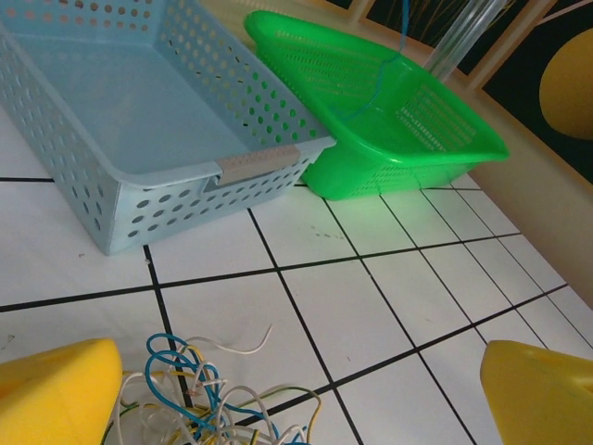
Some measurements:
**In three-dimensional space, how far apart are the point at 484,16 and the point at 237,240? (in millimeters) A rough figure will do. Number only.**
695

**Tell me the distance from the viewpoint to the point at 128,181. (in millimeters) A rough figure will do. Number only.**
187

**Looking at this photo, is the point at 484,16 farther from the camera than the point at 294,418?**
Yes.

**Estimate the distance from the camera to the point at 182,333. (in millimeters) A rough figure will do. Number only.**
235

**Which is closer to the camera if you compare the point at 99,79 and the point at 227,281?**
point at 227,281

